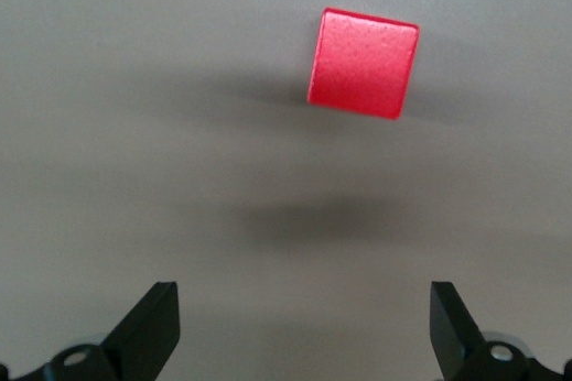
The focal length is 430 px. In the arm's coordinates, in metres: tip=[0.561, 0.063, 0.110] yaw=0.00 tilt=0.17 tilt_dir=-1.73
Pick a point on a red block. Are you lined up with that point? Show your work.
Red block: at (364, 58)
Going straight down, the gripper lands at: (320, 178)
Offset right in the picture ≈ 0.027 m
Offset up in the picture ≈ 0.082 m
Picture right, in the arm's axes = (cos(yaw), sin(yaw)) = (cos(0.00), sin(0.00)) = (1.000, 0.000)
Picture up, in the arm's axes = (-sin(yaw), cos(yaw)) = (0.000, 1.000)
Move = offset right × picture right + offset up × picture up = 0.027 × (1.000, 0.000) + 0.082 × (0.000, 1.000) = (0.027, 0.082) m
Target = tip + move = (0.561, 0.063) + (0.027, 0.082) = (0.588, 0.145) m
Length of the move = √(0.027² + 0.082²) = 0.086 m
Lined up (within 0.02 m)? 0.086 ≥ 0.02, so no
